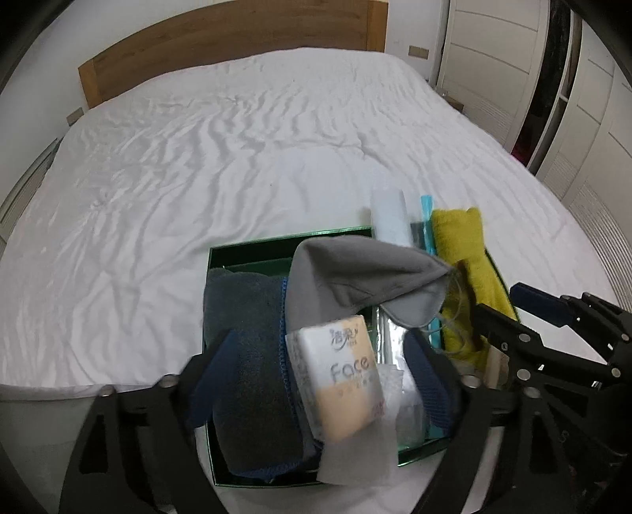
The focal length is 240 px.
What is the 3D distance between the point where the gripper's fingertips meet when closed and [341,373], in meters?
0.032

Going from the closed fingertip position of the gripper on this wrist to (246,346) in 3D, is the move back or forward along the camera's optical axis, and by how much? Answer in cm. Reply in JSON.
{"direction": "forward", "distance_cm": 2.8}

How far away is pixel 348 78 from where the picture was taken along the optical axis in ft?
2.001

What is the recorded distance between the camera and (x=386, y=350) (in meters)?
0.177

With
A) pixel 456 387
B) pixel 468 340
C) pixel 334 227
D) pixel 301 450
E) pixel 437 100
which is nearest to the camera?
pixel 456 387

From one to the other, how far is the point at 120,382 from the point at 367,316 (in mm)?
250

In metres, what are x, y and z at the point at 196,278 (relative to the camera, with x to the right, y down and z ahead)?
(-0.122, 0.011, 0.229)

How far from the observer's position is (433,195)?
30.5 centimetres

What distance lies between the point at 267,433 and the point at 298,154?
0.368 m

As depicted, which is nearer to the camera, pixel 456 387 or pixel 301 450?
pixel 456 387

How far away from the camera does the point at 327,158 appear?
0.352m

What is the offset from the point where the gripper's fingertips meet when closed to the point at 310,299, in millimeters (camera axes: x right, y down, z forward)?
(-3, -13, 35)

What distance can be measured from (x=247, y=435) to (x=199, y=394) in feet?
0.284

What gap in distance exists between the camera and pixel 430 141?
15.84 inches

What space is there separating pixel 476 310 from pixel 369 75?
2.754ft

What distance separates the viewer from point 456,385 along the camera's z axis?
6.5 cm

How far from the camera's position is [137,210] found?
288 mm

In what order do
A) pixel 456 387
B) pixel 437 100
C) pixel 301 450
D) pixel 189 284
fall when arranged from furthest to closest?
1. pixel 437 100
2. pixel 189 284
3. pixel 301 450
4. pixel 456 387

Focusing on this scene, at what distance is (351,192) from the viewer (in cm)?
30.6

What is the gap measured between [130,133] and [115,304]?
2.068ft

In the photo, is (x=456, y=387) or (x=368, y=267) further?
(x=368, y=267)

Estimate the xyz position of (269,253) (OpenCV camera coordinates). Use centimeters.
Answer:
(-4.5, -1.4, 24.1)

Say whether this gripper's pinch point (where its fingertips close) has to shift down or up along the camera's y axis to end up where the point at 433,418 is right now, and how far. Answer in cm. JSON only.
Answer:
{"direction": "down", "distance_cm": 2.1}

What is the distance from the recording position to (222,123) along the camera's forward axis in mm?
454

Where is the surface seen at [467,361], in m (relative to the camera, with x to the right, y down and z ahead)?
(0.123, 0.075, 0.158)

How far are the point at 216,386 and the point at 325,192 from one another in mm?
270

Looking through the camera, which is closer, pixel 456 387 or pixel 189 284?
pixel 456 387
